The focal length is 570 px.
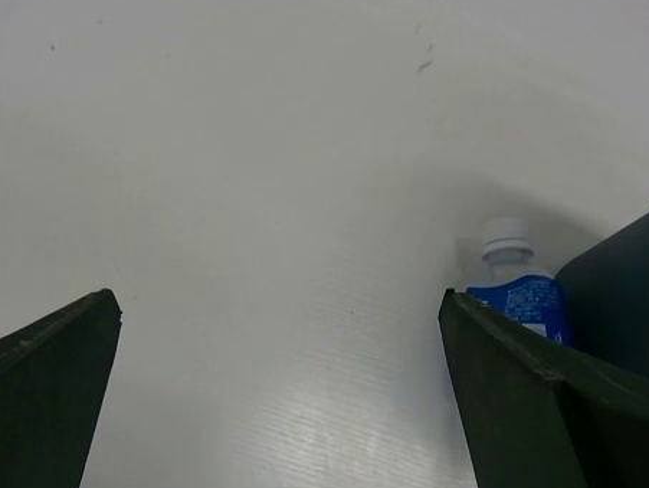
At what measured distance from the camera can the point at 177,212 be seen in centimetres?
36.1

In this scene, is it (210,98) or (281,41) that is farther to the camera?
(281,41)

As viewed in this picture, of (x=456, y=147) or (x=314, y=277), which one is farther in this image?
(x=456, y=147)

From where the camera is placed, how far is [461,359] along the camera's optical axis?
5.32 inches

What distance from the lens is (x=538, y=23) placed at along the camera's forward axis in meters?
0.512

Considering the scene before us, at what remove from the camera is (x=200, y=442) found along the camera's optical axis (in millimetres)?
316

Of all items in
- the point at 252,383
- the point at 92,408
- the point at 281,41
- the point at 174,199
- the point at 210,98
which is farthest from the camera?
the point at 281,41

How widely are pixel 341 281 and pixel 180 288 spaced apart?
0.340ft

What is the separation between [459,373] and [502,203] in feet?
1.035

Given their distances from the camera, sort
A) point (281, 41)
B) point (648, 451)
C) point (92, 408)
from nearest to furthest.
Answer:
point (648, 451)
point (92, 408)
point (281, 41)

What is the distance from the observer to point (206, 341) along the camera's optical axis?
0.337 metres

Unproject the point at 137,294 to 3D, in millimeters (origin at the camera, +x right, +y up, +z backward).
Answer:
(-113, -30, -336)

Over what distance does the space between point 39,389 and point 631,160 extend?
496 mm

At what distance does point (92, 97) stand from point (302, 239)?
173 millimetres

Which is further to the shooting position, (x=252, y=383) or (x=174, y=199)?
(x=174, y=199)

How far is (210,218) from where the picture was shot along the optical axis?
0.365 meters

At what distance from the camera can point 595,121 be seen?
485mm

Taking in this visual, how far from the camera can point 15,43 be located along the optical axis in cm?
37.4

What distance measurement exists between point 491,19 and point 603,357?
31.0cm

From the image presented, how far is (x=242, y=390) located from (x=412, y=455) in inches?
4.34

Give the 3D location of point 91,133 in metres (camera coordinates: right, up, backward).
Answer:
(-0.154, 0.073, -0.365)

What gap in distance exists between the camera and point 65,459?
0.116m

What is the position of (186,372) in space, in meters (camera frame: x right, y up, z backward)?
(-0.081, -0.075, -0.328)
